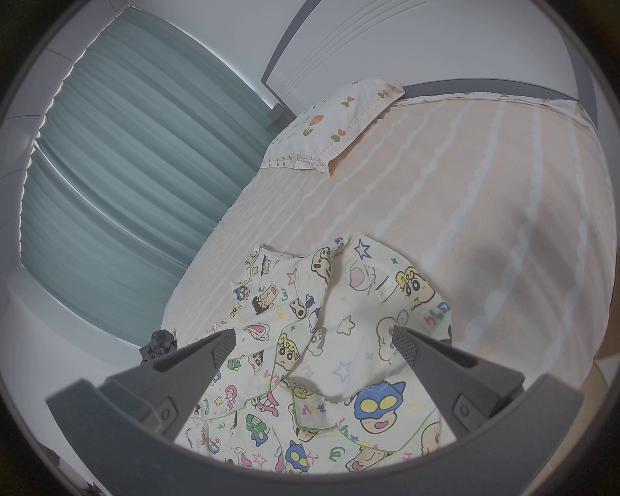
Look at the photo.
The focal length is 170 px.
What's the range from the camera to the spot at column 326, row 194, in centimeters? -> about 34.6 centimeters
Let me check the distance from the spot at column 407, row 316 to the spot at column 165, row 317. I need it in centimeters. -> about 162.0 centimeters
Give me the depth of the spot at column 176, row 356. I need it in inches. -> about 1.8 inches
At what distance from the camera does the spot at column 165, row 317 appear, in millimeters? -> about 1028 millimeters
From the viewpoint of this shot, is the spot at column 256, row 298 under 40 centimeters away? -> yes
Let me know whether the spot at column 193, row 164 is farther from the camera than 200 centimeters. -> no
